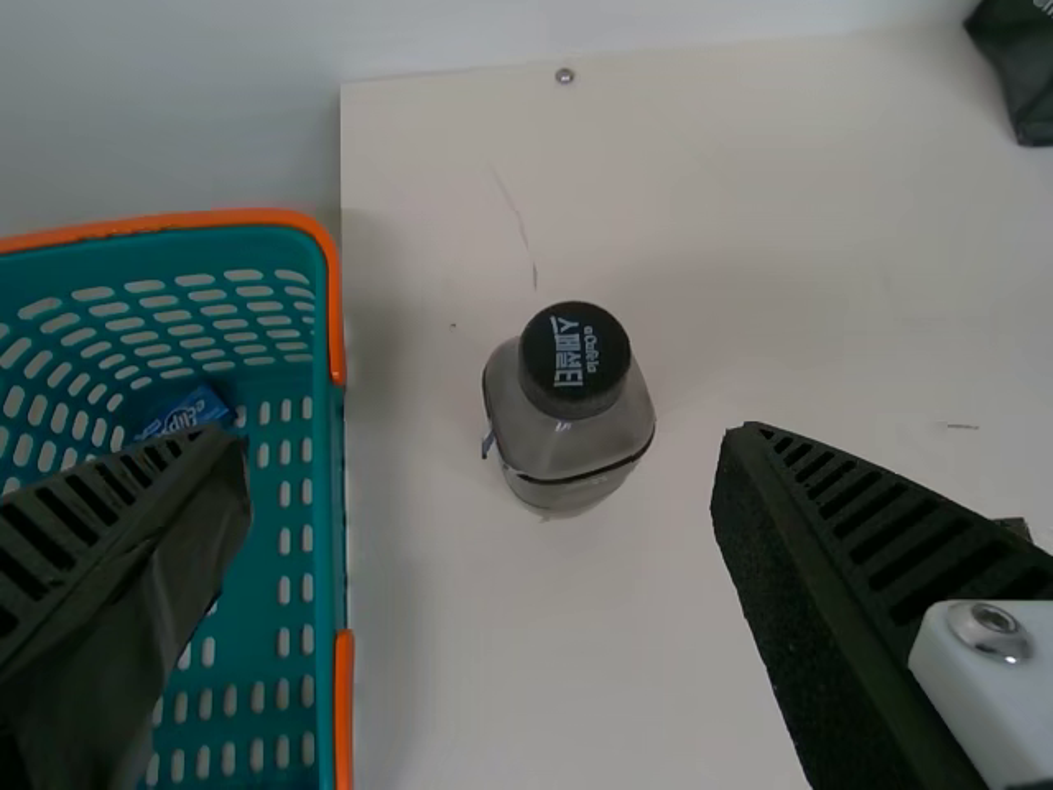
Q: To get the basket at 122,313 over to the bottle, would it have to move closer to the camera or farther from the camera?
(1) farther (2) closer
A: (2)
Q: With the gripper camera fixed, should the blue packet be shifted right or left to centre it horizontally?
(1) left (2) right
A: (2)
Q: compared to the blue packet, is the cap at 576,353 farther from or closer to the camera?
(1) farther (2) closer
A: (2)
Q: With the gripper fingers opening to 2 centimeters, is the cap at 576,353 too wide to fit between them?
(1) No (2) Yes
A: (2)
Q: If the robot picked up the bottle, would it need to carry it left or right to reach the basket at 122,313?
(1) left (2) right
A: (1)
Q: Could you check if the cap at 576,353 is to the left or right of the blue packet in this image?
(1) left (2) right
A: (2)
